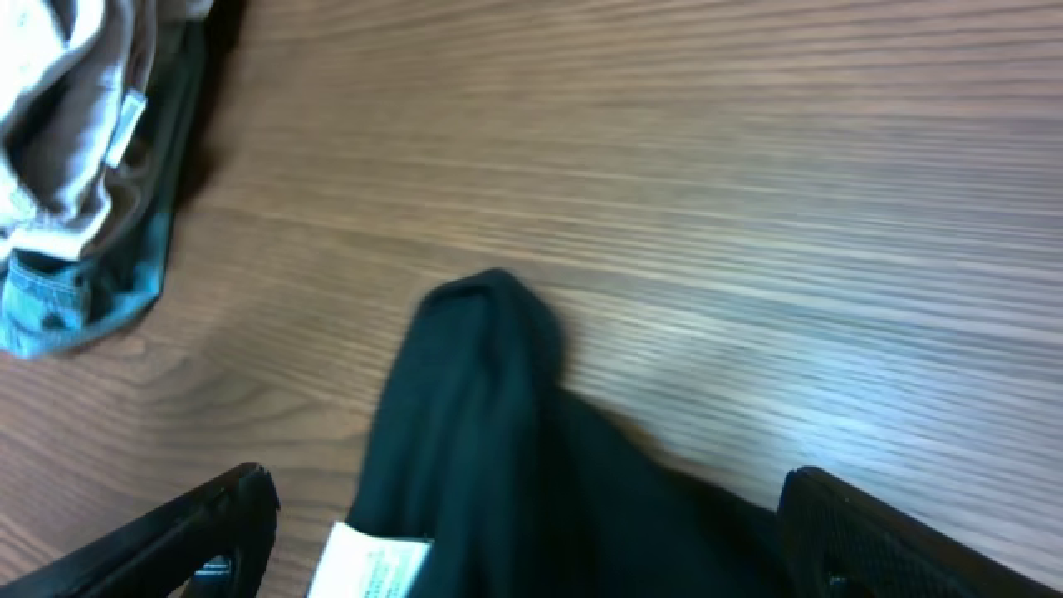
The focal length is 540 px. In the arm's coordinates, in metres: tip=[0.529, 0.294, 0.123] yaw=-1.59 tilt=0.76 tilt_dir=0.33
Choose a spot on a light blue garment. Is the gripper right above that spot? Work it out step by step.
Light blue garment: pixel (68, 301)
Going straight down, the gripper lands at: (621, 471)
Error right in the image ~ -0.286 m
Error up in the image ~ 0.081 m
Image right, in the arm's axes = (cos(yaw), sin(yaw)) = (cos(-1.59), sin(-1.59)) = (-0.019, -1.000)
Image up, in the arm's axes = (-sin(yaw), cos(yaw)) = (1.000, -0.019)
Move = error right * image right + error up * image up = -0.286 * (-0.019, -1.000) + 0.081 * (1.000, -0.019) = (0.086, 0.284) m
Target = tip + move = (0.529, 0.294) + (0.086, 0.284) = (0.615, 0.578) m
Length of the move = sqrt(0.086**2 + 0.284**2) = 0.297 m
Lined up (within 0.02 m)? 0.297 >= 0.02, so no
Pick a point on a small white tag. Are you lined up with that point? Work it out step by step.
Small white tag: pixel (135, 100)
Going straight down, the gripper lands at: (621, 471)
Error right in the image ~ -0.241 m
Error up in the image ~ 0.181 m
Image right, in the arm's axes = (cos(yaw), sin(yaw)) = (cos(-1.59), sin(-1.59)) = (-0.019, -1.000)
Image up, in the arm's axes = (-sin(yaw), cos(yaw)) = (1.000, -0.019)
Move = error right * image right + error up * image up = -0.241 * (-0.019, -1.000) + 0.181 * (1.000, -0.019) = (0.186, 0.238) m
Target = tip + move = (0.529, 0.294) + (0.186, 0.238) = (0.715, 0.532) m
Length of the move = sqrt(0.186**2 + 0.238**2) = 0.302 m
Lined up (within 0.02 m)? 0.302 >= 0.02, so no
